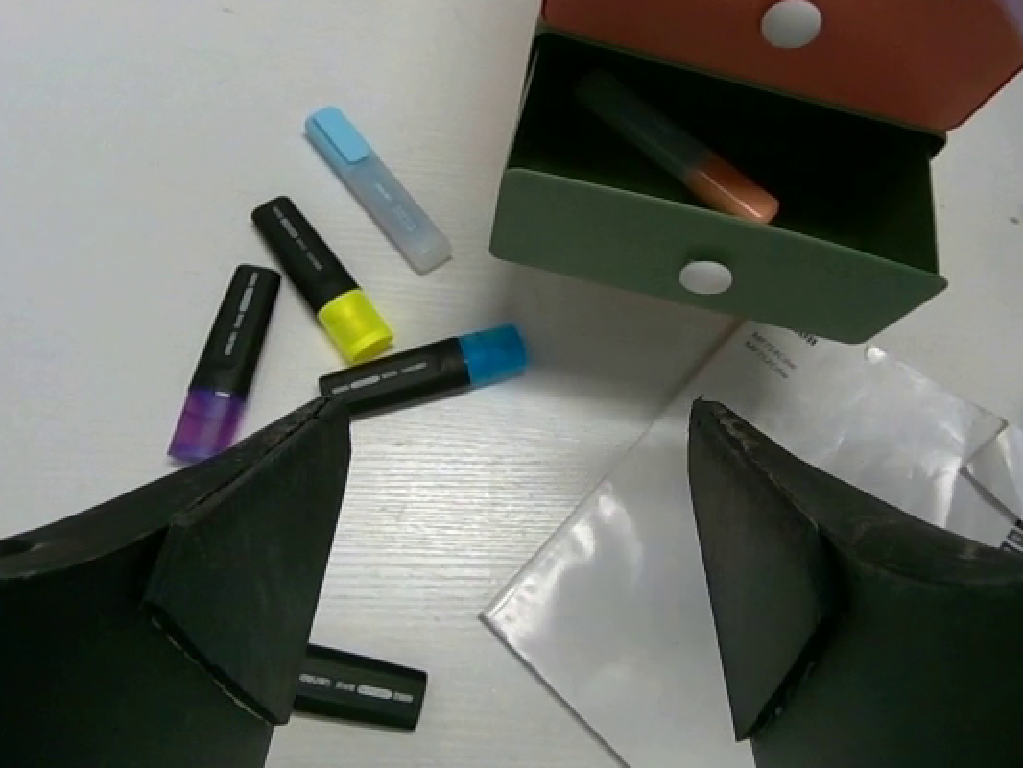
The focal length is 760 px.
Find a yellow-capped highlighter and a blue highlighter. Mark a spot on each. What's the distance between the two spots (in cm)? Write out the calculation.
Yellow-capped highlighter: at (311, 265), depth ≈ 39.5 cm
Blue highlighter: at (405, 223), depth ≈ 41.9 cm
Offset across the image ≈ 5.2 cm
Depth offset = 41.9 - 39.5 = 2.4 cm
Distance = sqrt(offset across the image^2 + depth offset^2) = sqrt(5.2^2 + 2.4^2) = 5.7 cm
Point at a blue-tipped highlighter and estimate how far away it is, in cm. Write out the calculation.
Position in the image: (455, 363)
Opposite edges: (417, 348), (431, 400)
Size in pixels = sqrt((431 - 417)^2 + (400 - 348)^2) = 54 px
Physical size ≈ 2.7 cm
Depth = focal length * physical size / size in pixels = 760 * 2.7 / 54 = 38.0 cm
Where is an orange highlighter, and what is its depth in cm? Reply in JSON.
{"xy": [653, 133], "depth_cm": 37.0}
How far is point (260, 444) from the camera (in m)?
0.115
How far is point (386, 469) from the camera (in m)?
0.372
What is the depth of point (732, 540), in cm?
11.2
